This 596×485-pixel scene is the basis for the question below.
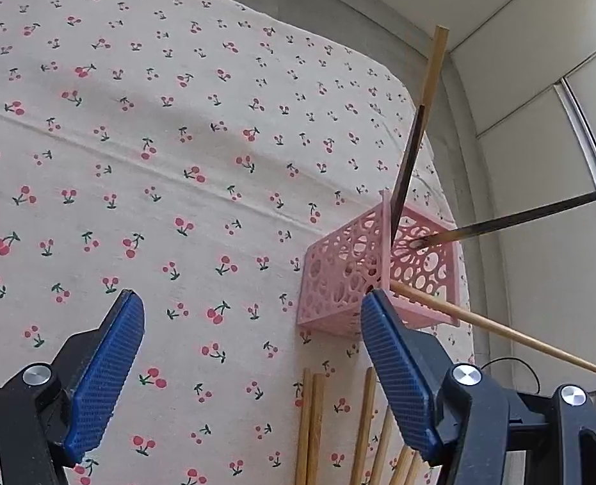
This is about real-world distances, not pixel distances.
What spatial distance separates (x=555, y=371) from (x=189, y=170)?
32.02 inches

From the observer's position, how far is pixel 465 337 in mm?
417

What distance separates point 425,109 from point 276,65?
0.231 meters

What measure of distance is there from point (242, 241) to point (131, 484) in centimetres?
19.4

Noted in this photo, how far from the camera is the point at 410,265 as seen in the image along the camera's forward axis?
0.312 meters

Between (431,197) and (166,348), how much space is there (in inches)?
13.90

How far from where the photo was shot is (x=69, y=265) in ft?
0.727

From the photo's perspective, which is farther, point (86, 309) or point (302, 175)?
point (302, 175)

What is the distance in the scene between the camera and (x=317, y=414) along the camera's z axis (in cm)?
28.0

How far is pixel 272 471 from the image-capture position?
25.1 centimetres

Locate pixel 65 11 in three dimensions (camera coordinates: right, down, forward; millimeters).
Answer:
(-209, -207, 269)

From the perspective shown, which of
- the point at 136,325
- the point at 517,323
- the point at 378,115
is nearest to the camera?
the point at 136,325

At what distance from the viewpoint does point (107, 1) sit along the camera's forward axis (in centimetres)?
29.6

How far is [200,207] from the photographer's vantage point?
0.290m

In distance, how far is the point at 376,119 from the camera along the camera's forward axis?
1.469 ft

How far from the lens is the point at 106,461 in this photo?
19.4cm

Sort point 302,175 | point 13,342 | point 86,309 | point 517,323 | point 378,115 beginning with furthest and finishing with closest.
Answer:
point 517,323
point 378,115
point 302,175
point 86,309
point 13,342

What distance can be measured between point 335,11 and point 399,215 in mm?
1042

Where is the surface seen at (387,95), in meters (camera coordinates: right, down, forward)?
(0.121, -0.188, 0.483)

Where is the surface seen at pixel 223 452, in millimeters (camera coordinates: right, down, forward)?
(-46, 144, 238)

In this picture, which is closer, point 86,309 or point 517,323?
point 86,309

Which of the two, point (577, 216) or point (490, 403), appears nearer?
point (490, 403)

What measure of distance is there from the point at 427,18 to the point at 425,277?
1135mm
